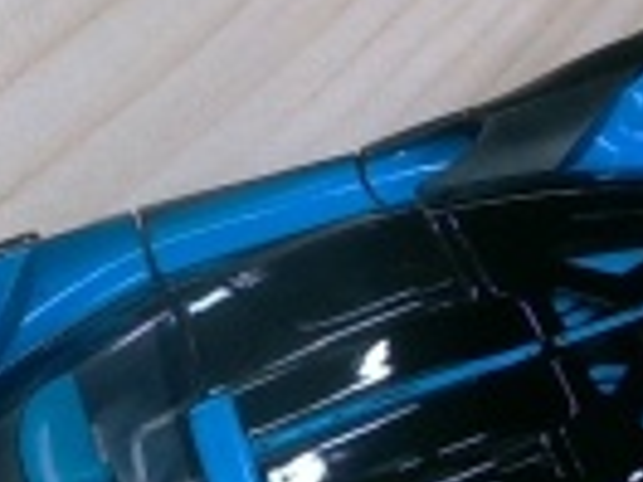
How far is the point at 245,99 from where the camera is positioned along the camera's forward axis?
0.475ft

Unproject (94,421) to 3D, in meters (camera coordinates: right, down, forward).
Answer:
(-0.021, 0.016, 0.096)

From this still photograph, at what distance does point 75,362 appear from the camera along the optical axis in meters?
0.100

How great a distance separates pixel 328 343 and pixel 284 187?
2.5 cm

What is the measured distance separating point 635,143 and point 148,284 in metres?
0.052

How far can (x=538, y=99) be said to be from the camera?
115 millimetres

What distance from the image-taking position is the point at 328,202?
4.34 inches

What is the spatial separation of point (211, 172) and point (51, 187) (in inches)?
0.83

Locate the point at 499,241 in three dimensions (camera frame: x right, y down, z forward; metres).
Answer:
(0.016, 0.000, 0.099)

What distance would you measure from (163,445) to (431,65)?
7.8cm

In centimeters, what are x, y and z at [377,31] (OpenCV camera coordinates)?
(0.8, -3.0, 15.1)

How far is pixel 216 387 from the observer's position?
90 millimetres

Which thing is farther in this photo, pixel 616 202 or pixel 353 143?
pixel 353 143

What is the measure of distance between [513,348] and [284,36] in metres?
0.073

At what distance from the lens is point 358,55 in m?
0.149

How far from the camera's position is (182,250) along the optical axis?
4.20 inches

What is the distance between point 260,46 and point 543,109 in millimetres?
49

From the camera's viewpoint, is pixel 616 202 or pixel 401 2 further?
pixel 401 2

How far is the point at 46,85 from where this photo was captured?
0.473ft

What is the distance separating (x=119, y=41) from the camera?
14.8 centimetres
